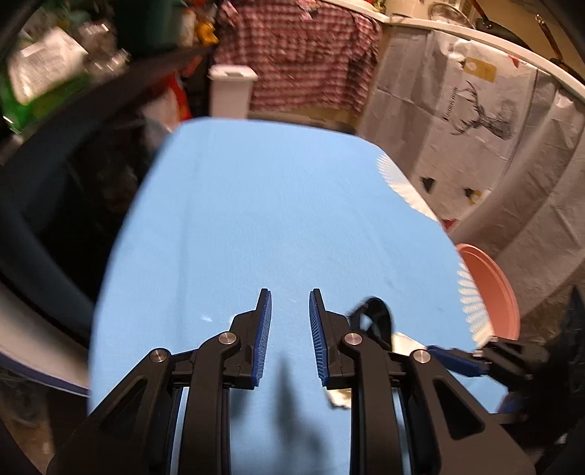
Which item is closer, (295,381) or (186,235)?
(295,381)

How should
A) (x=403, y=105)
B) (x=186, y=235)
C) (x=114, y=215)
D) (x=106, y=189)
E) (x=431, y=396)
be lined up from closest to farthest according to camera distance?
1. (x=431, y=396)
2. (x=186, y=235)
3. (x=106, y=189)
4. (x=114, y=215)
5. (x=403, y=105)

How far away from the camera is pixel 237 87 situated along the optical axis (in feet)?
2.523

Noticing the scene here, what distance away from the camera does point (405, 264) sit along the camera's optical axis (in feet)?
0.868

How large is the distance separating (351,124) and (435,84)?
72.5 cm

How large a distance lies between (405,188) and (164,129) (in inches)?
22.02

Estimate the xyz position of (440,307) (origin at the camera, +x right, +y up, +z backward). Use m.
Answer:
(0.184, -0.087, -0.230)

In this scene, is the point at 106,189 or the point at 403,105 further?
the point at 403,105

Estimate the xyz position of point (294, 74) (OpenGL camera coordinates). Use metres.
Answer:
(0.013, 0.820, -0.933)

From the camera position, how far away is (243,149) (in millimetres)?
356

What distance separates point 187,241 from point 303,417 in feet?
0.638

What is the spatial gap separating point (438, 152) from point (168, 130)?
31.47 inches

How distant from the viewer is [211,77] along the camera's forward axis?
69.3 centimetres

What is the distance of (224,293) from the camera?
19.0 centimetres

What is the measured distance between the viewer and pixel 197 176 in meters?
0.285

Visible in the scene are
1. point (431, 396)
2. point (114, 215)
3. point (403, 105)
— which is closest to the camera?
point (431, 396)

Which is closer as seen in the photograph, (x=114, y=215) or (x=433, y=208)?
(x=114, y=215)

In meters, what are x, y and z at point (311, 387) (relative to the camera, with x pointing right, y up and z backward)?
(0.015, -0.119, -0.152)

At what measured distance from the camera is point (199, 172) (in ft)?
0.958

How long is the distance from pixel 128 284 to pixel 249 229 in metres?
0.140

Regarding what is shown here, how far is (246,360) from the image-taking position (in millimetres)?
69

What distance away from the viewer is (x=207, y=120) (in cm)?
41.3

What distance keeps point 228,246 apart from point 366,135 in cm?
106.9
